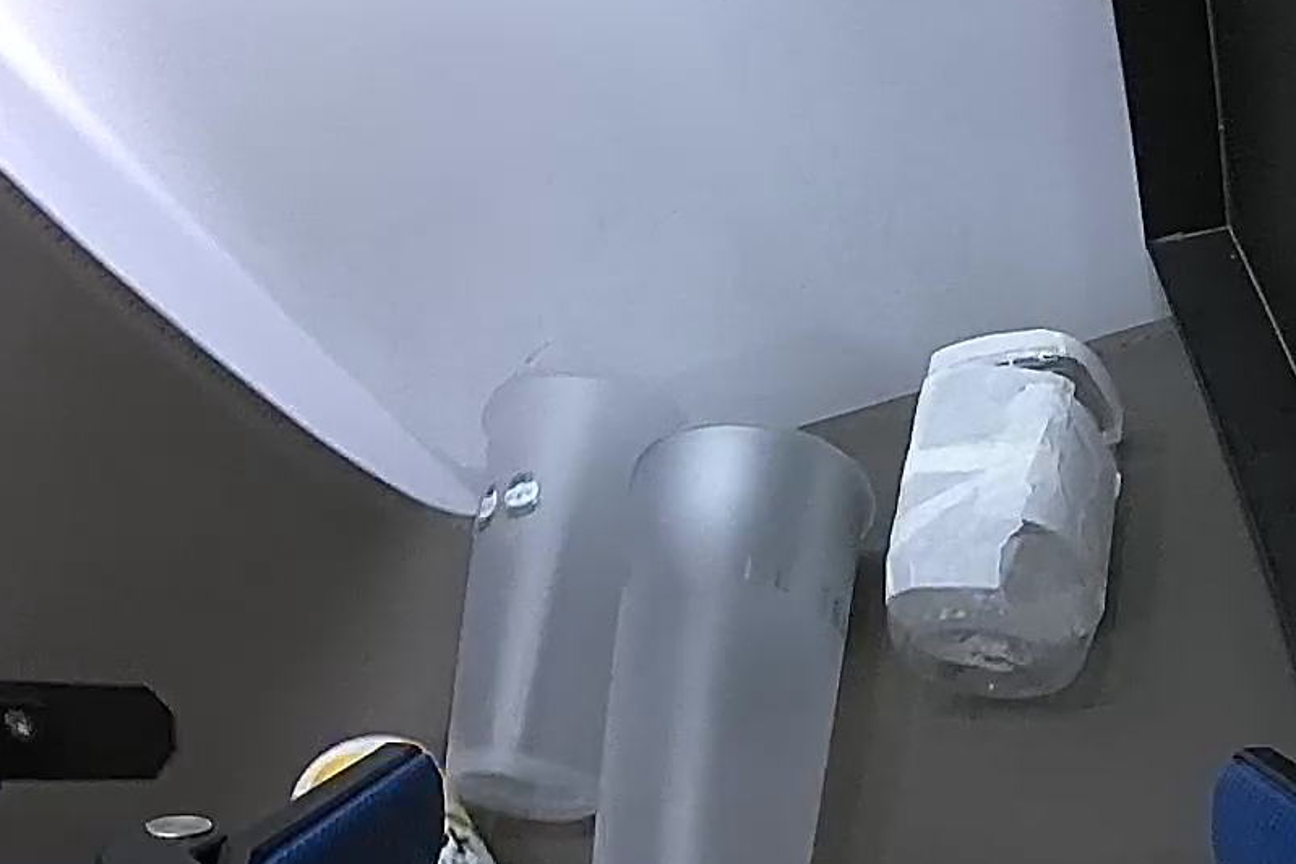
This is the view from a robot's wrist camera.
- Sliding the tall plain cup toward the paper-wrapped jar? Push it left or right, as the camera sees it?
Options: right | left
- right
- If the column index for the tall plain cup were accidentally copied from the paper-wrapped jar, would it be too small or too large, with columns numbered left to right?
Options: too large | too small
- too large
